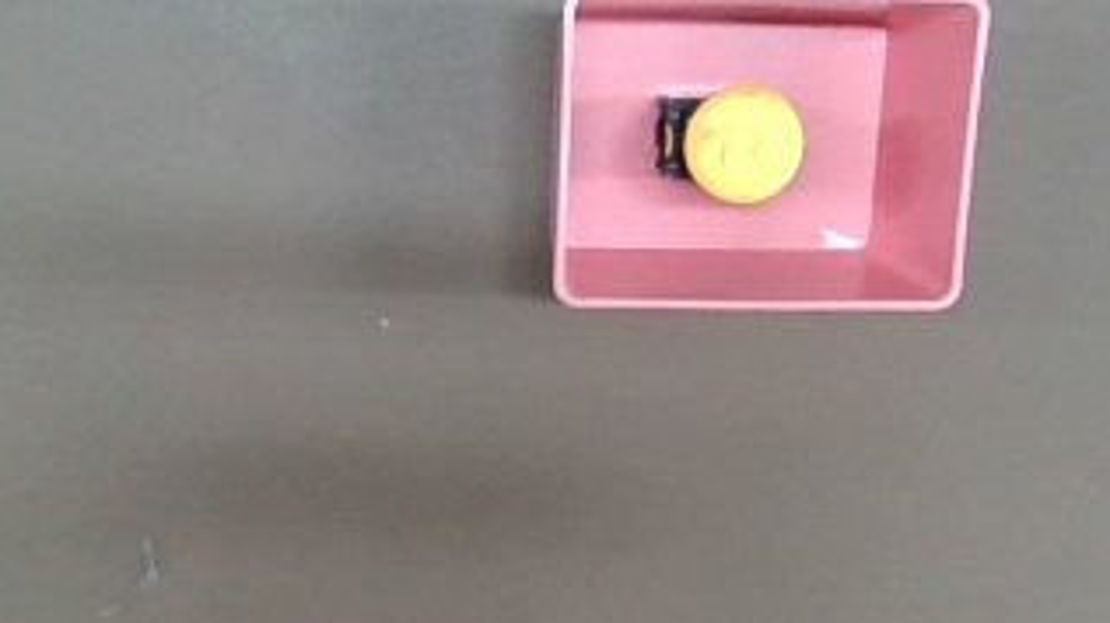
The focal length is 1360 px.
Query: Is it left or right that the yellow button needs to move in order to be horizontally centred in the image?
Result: left
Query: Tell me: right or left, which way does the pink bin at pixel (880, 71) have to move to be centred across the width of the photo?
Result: left
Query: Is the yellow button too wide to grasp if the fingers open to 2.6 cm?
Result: yes
